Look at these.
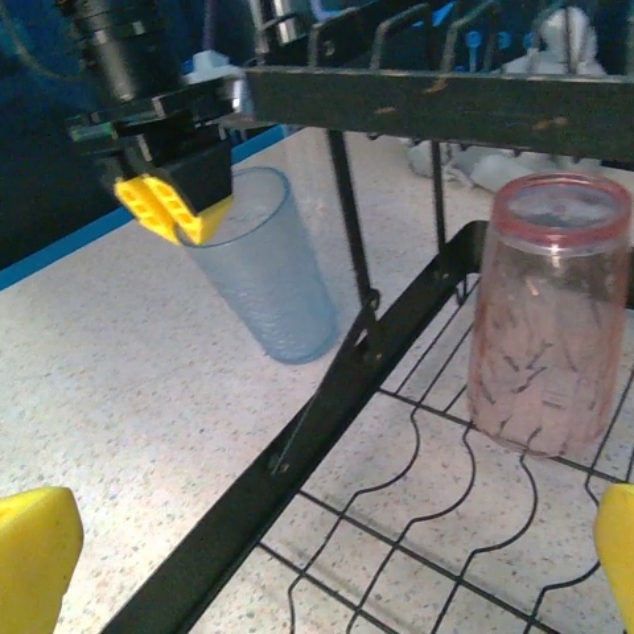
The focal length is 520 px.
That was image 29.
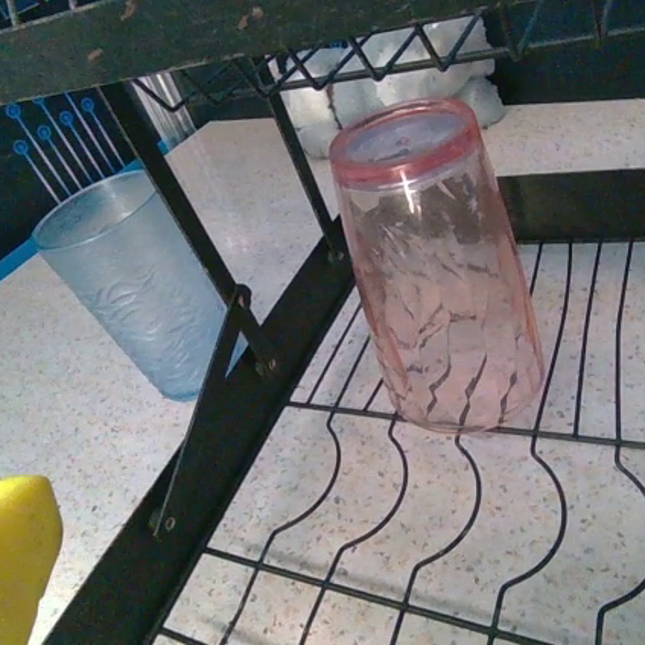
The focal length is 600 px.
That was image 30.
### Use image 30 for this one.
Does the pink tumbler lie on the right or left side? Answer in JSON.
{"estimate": "right"}

